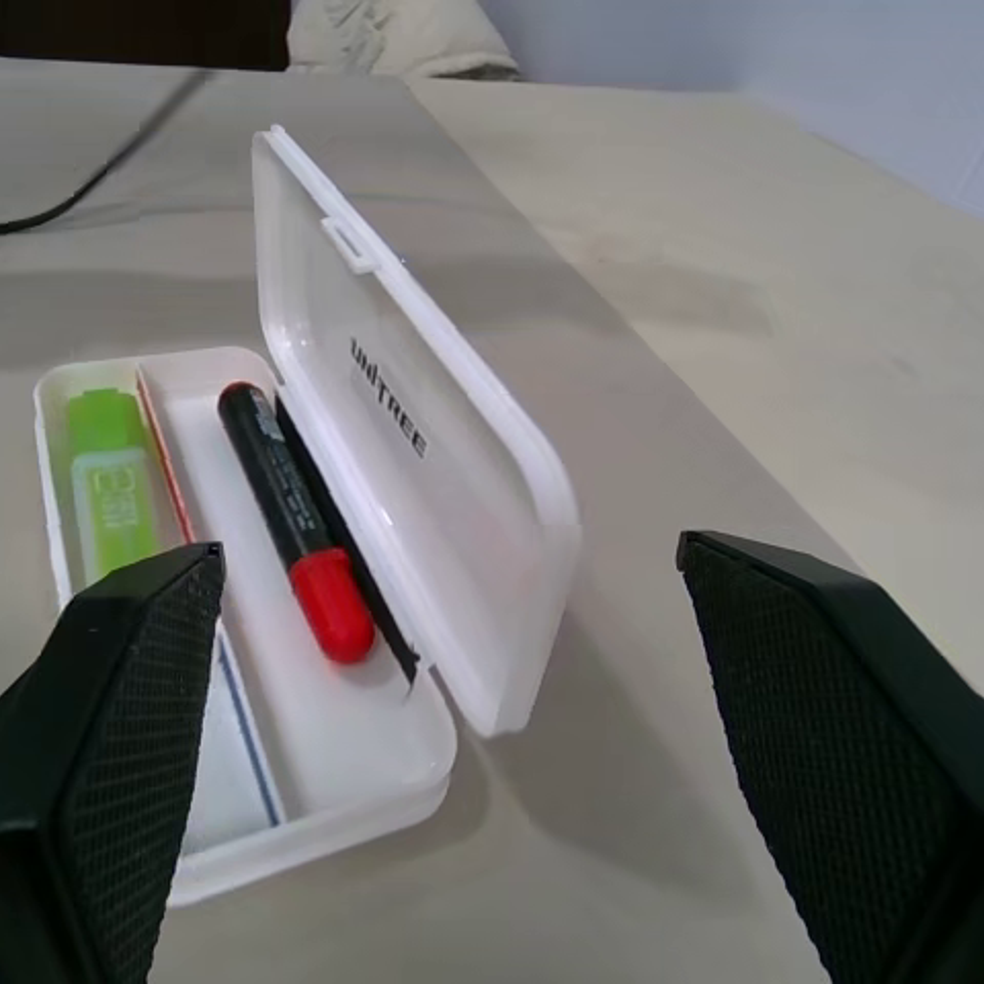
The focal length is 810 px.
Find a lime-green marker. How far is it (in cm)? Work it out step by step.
Location: (111, 466)
Opposite edges: (75, 488), (154, 481)
Apparent size = sqrt((154 - 75)^2 + (488 - 481)^2) = 79 px
Actual size: about 2.5 cm
Depth = focal length * actual size / apparent size = 810 * 2.5 / 79 = 25.6 cm
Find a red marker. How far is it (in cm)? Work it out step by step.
Location: (316, 564)
Opposite edges: (271, 533), (318, 513)
Apparent size = sqrt((318 - 271)^2 + (533 - 513)^2) = 51 px
Actual size: about 1.6 cm
Depth = focal length * actual size / apparent size = 810 * 1.6 / 51 = 25.4 cm
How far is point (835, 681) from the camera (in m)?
0.070
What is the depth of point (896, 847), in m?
0.062
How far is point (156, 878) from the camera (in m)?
0.074
